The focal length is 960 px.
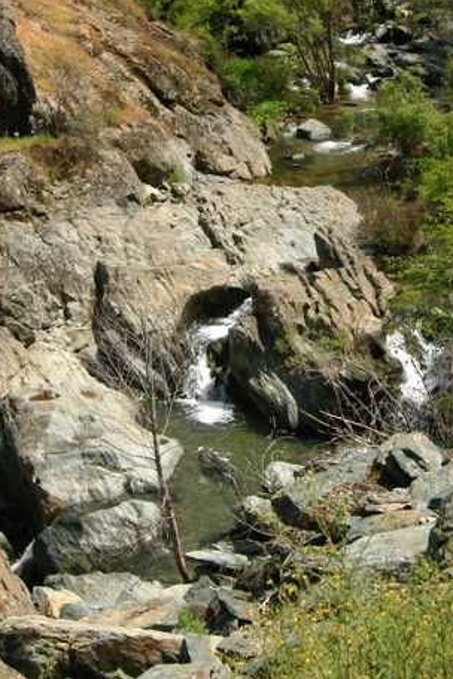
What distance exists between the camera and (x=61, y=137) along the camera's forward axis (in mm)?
20869

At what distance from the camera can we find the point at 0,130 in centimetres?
2031

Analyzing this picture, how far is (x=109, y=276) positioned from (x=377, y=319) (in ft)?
16.4

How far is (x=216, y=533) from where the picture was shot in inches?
548

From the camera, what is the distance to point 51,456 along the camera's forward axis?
14454mm

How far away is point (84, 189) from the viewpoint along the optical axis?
66.8ft

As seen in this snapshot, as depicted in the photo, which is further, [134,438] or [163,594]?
[134,438]

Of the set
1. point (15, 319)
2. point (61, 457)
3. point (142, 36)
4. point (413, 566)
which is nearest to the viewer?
point (413, 566)

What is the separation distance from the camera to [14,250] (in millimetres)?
17990

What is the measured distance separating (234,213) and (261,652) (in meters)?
13.7

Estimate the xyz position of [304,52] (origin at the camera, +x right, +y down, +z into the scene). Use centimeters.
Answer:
(254, -935, 3031)

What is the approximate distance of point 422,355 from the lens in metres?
15.9

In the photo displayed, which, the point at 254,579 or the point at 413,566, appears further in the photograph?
the point at 254,579

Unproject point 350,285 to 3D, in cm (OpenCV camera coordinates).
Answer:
(235, -103, 1786)

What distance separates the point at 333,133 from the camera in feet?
90.5

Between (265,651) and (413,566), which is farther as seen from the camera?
(413,566)

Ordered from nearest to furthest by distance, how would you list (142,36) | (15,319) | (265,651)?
(265,651)
(15,319)
(142,36)

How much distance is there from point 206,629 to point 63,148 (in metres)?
12.7

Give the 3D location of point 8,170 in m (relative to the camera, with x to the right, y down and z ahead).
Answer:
(-4.40, -3.44, 19.40)

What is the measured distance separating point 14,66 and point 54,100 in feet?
3.71

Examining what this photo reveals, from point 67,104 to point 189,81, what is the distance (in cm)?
559

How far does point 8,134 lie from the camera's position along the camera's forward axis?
2039cm

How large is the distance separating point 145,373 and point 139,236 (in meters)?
5.76
